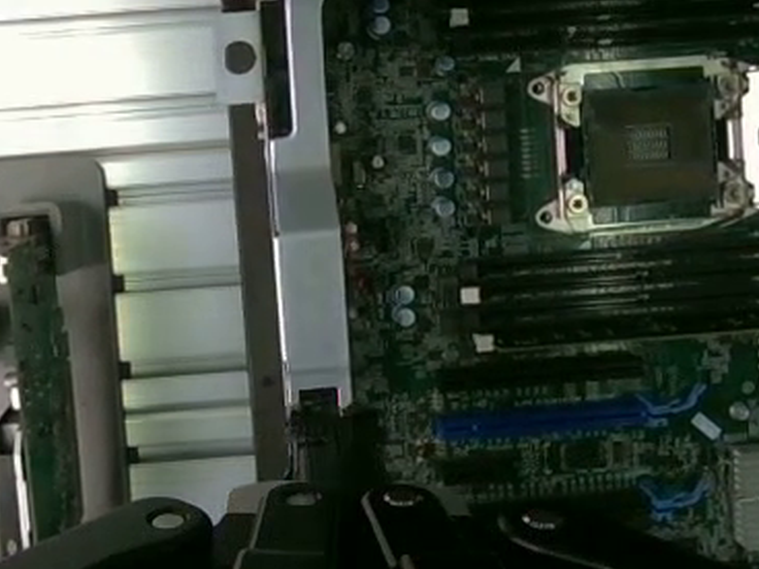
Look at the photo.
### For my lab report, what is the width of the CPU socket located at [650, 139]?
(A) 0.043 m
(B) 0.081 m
(B)

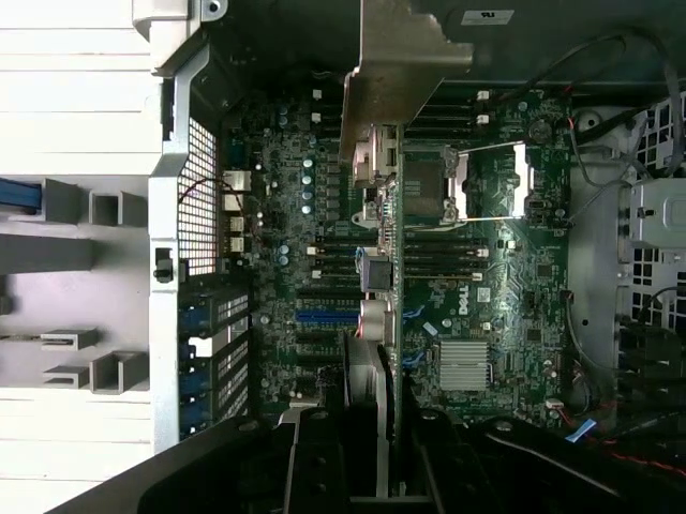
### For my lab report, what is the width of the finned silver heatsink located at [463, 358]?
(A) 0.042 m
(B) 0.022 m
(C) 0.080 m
(A)

